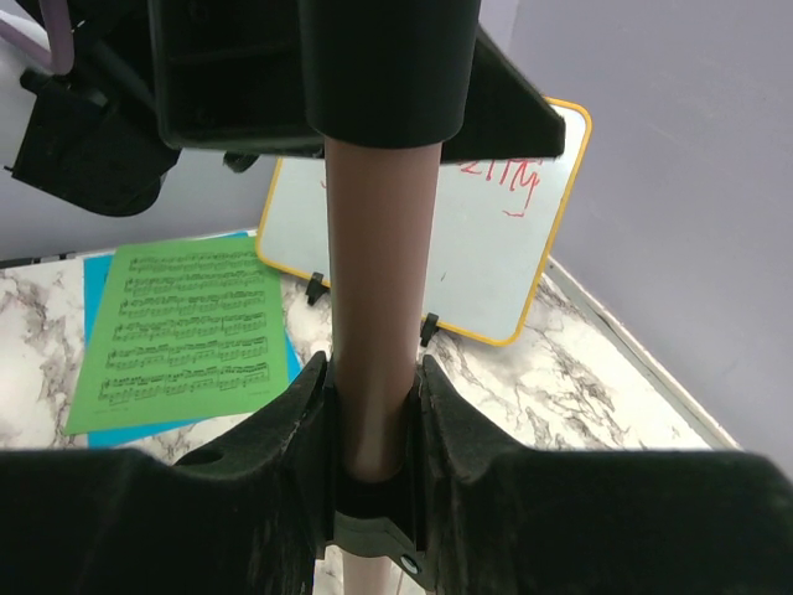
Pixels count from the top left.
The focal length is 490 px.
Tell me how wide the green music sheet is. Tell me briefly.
The green music sheet is approximately 205 millimetres in width.
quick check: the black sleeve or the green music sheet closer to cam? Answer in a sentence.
Of the black sleeve and the green music sheet, the camera is closer to the black sleeve.
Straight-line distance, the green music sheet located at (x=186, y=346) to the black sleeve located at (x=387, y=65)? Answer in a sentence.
The Euclidean distance from the green music sheet located at (x=186, y=346) to the black sleeve located at (x=387, y=65) measures 532 millimetres.
